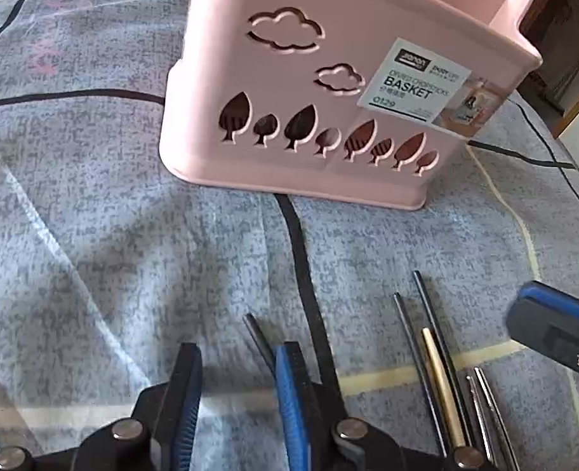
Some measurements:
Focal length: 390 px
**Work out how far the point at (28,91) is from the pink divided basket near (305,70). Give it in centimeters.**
14.5cm

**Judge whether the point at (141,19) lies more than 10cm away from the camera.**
yes

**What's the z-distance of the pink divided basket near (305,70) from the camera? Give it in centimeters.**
13.2cm

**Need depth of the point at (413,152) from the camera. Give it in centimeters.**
18.1cm

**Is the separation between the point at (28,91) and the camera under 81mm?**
no

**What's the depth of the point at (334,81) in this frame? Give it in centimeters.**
13.7cm

